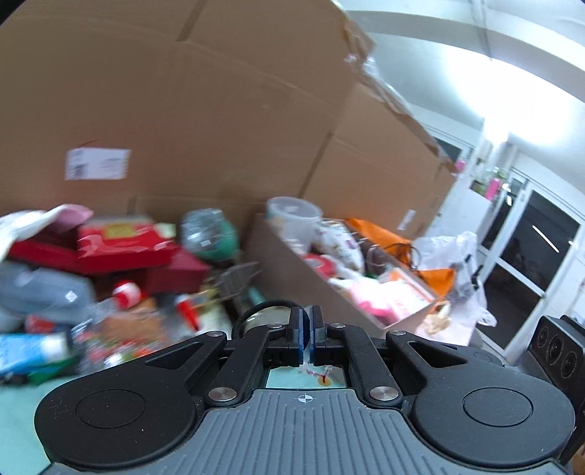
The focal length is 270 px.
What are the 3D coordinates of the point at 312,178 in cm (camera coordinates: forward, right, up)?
(57.1, 4.2, 12.4)

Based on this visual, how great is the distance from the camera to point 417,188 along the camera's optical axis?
3.044 ft

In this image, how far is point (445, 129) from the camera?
272.7 centimetres

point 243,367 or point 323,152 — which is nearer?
point 243,367

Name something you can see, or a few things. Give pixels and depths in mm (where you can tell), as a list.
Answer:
- thin black cord [255,311]
- open cardboard box [292,271]: 434 mm
- red tape roll [322,263]
- clear plastic tub [292,215]

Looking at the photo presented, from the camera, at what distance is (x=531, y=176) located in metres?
1.994

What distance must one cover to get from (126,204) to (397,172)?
71.8cm

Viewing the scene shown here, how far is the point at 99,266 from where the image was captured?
22.0 cm

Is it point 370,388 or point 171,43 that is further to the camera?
point 171,43

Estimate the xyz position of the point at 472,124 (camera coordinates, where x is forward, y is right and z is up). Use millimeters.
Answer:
(2411, 1994, 1295)

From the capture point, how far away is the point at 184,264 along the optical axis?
1.010ft

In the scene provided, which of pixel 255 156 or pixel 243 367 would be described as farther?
pixel 255 156

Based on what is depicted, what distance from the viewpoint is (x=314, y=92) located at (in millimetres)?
441

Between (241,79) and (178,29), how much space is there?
125 millimetres

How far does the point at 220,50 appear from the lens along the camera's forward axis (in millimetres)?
298

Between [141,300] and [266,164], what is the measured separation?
0.314 metres

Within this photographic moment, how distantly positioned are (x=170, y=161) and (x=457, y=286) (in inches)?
32.71

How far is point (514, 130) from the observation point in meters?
1.756
